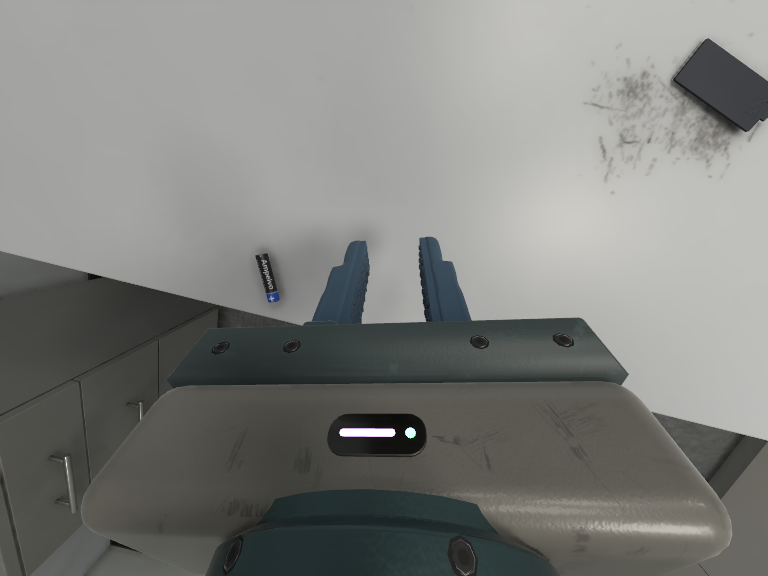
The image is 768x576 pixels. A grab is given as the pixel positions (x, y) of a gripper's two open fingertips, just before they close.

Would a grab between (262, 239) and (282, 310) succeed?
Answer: Yes

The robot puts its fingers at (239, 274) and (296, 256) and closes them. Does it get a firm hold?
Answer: Yes

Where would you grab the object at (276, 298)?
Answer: [[254, 278], [287, 274]]

